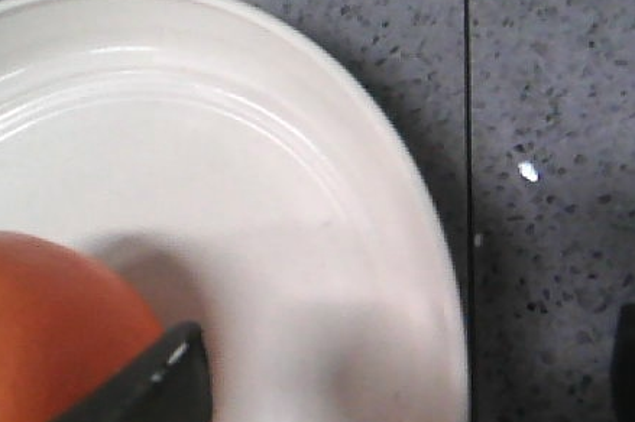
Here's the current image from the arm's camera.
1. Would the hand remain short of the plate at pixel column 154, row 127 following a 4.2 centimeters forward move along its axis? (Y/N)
Y
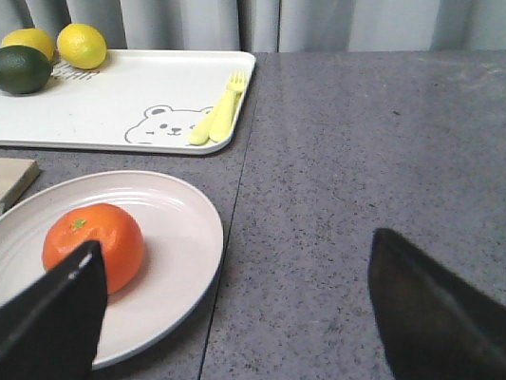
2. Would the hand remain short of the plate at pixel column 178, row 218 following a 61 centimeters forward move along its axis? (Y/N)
N
